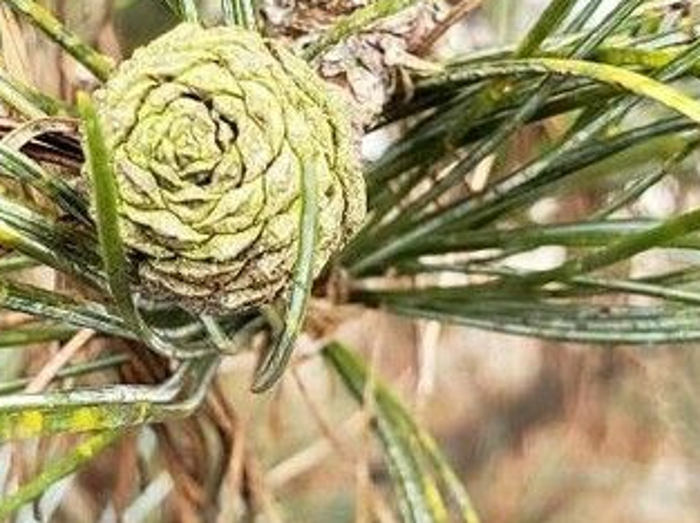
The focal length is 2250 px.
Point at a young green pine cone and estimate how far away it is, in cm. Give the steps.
Pixel: (226, 164)
Endpoints: (193, 25), (260, 302)
Apparent span = √((260 - 193)² + (302 - 25)²) = 285 px
Real span ≈ 3.3 cm
Distance from the camera = focal length × real span / apparent span = 2250 × 3.3 / 285 = 26.1 cm
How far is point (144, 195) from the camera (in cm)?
25.9
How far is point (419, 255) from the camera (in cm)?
32.1
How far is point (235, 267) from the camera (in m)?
0.26
